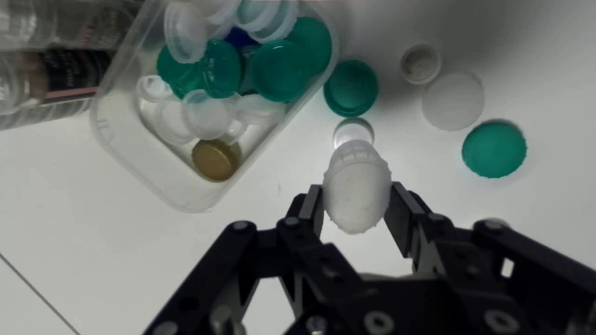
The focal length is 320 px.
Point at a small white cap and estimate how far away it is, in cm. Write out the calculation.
Location: (259, 112)
Edges: (235, 106), (285, 113)
Span in the image = sqrt((285 - 235)**2 + (113 - 106)**2) = 50 px
Actual span ~ 3.9 cm
Distance = focal length * actual span / span in the image = 320 * 3.9 / 50 = 25.0 cm
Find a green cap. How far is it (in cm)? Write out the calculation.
Location: (493, 149)
Edges: (474, 128), (515, 170)
Span in the image = sqrt((515 - 474)**2 + (170 - 128)**2) = 59 px
Actual span ~ 4.1 cm
Distance = focal length * actual span / span in the image = 320 * 4.1 / 59 = 22.2 cm
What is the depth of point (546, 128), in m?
0.221
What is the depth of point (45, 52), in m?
0.194
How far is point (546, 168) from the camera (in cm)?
23.0
